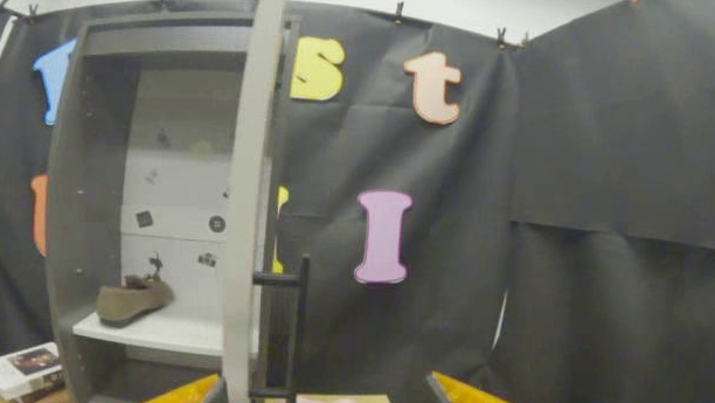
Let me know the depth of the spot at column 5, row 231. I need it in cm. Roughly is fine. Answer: Close to 77 centimetres.
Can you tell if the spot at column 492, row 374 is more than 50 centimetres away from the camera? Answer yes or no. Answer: Yes.
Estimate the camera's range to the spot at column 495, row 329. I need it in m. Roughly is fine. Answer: Approximately 1.16 metres.
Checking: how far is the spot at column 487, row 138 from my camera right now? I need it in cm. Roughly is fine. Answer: Roughly 119 centimetres.
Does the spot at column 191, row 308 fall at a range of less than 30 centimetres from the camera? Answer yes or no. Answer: No.
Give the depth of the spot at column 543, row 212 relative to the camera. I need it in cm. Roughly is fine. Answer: The camera is 103 centimetres from the spot at column 543, row 212.
